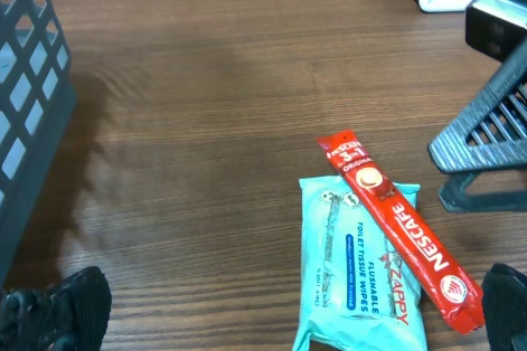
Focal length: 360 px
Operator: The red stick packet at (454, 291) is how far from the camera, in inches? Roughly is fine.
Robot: 8 in.
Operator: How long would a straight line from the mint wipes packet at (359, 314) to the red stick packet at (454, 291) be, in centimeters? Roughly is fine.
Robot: 6 cm.
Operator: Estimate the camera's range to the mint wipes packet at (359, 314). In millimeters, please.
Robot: 187 mm.
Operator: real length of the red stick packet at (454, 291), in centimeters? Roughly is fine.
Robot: 15 cm.
